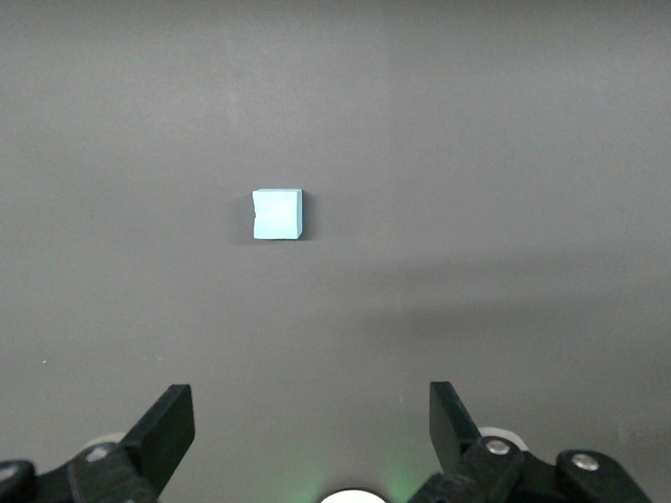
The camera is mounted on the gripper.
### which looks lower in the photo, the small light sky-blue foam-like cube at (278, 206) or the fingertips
The fingertips.

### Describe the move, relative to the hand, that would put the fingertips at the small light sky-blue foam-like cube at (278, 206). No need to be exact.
Left: 70 mm, up: 94 mm and forward: 381 mm.

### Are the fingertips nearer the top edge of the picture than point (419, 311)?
No.

